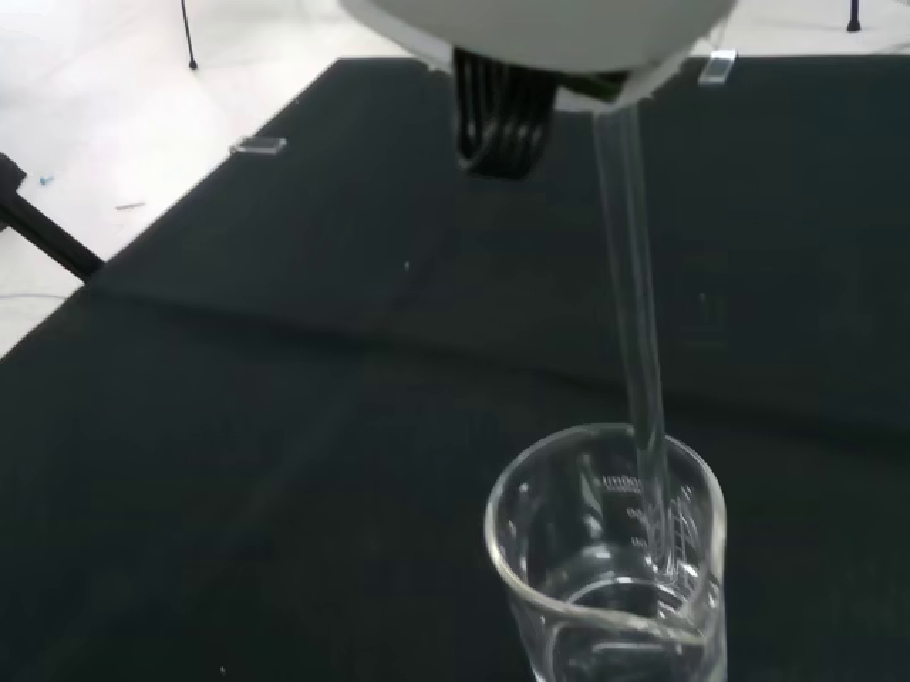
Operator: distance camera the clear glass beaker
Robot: 29.4 cm.
